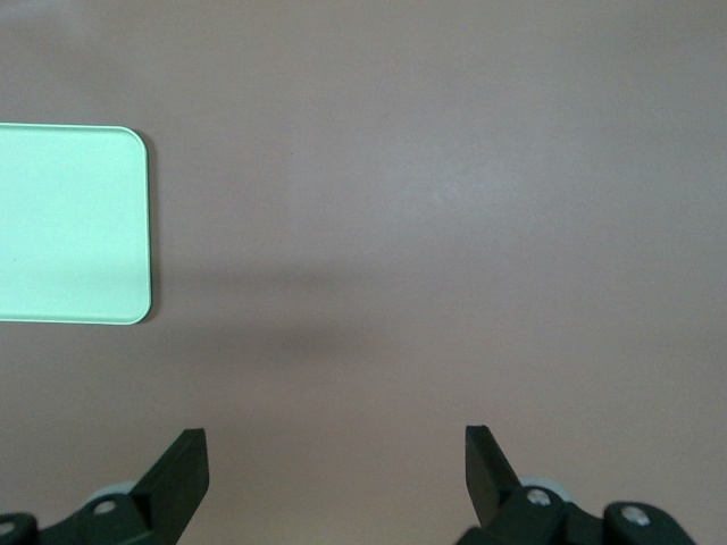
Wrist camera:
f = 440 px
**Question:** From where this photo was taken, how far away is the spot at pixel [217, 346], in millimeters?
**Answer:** Looks like 616 millimeters.

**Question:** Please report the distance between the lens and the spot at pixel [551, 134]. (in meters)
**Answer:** Estimated at 0.573 meters.

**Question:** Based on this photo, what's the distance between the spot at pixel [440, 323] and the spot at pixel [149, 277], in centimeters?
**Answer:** Looks like 40.5 centimeters.

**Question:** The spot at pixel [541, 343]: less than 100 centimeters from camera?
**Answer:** Yep.

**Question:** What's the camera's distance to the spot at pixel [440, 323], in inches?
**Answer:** Somewhere near 23.9 inches.

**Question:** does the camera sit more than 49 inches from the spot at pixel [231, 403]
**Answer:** Nope.

